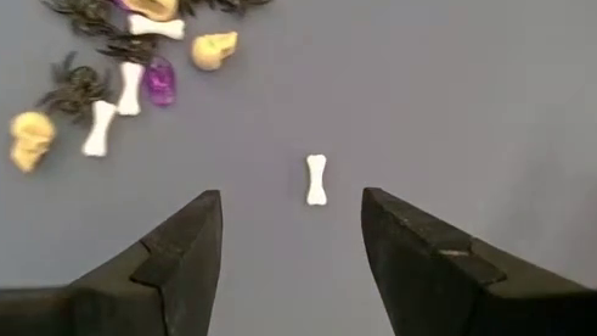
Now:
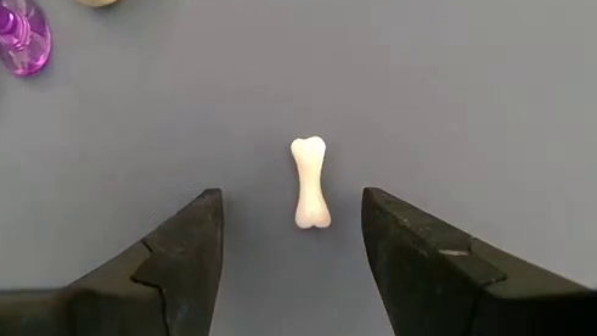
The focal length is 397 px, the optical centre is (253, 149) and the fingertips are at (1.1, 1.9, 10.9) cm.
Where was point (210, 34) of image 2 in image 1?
[268, 92]
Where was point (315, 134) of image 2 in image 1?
[321, 152]
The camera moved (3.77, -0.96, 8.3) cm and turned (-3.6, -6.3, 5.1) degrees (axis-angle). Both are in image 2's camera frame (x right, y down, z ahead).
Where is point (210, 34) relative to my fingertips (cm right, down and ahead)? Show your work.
Match in image 1: (268, 92)
Lens distortion: small
Corrected for the turn = (268, 92) rotated by (3.6, 6.3, -5.1) degrees = (306, 62)
Disparity in x = 306 − 210 = 96 px
Pixels from centre = 306 − 253 = 53 px
Depth = (focal length × move right − pixels from centre × move ahead) / disparity = (397 × 3.77 − 53 × 8.3) / 96 = (1496.69 − 439.9) / 96 = 1056.79 / 96 = 11.0 cm
Right of the camera = (x − centre x) × depth / focal length = (210 − 253) × 11.0 / 397 = -1.2 cm
Down from the camera = (y − centre y) × depth / focal length = (34 − 149) × 11.0 / 397 = -3.2 cm
Offset = (right, down, depth) − fingertips = (-1.2, -3.2, 11.0) − (1.1, 1.9, 10.9) = (-2.3, -5.1, 0.1) cm
Between the fingers? no
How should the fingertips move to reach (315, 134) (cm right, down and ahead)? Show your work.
Match in image 1: (321, 152)
Lens distortion: small
Corrected for the turn = (321, 152) rotated by (3.6, 6.3, -5.1) degrees = (366, 119)
Disparity in x = 366 − 315 = 51 px
Pixels from centre = 366 − 253 = 113 px
Depth = (focal length × move right − pixels from centre × move ahead) / disparity = (397 × 3.77 − 113 × 8.3) / 51 = (1496.69 − 937.9) / 51 = 558.79 / 51 = 11.0 cm
Right of the camera = (x − centre x) × depth / focal length = (315 − 253) × 11.0 / 397 = 1.7 cm
Down from the camera = (y − centre y) × depth / focal length = (134 − 149) × 11.0 / 397 = -0.4 cm
Offset = (right, down, depth) − fingertips = (1.7, -0.4, 11.0) − (1.1, 1.9, 10.9) = (0.6, -2.3, 0.1) cm
Between the fingers? no
